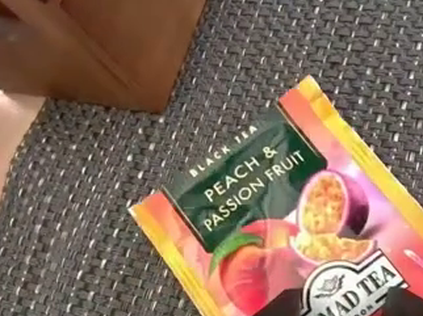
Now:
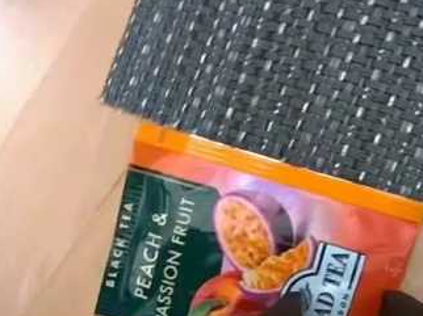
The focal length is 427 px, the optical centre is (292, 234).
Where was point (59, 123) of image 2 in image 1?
out of view
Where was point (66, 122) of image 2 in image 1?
out of view
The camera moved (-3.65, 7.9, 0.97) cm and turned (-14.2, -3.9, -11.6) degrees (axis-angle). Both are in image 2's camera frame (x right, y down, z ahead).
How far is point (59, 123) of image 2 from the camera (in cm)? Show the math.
Match in image 1: out of view, so can't triangulate
Depth ~ 12.9 cm
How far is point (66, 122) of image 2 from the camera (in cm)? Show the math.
Match in image 1: out of view, so can't triangulate
Depth ~ 12.9 cm
